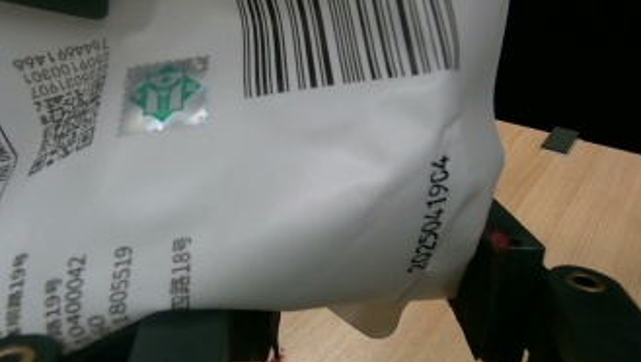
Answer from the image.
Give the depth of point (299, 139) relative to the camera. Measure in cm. About 6.4 centimetres
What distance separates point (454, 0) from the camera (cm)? About 6.2 centimetres
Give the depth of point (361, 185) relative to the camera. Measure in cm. About 6.0 centimetres
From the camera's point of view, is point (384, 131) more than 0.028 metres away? Yes
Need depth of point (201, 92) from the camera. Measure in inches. About 2.7 inches
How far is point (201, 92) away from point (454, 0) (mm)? About 42 millimetres
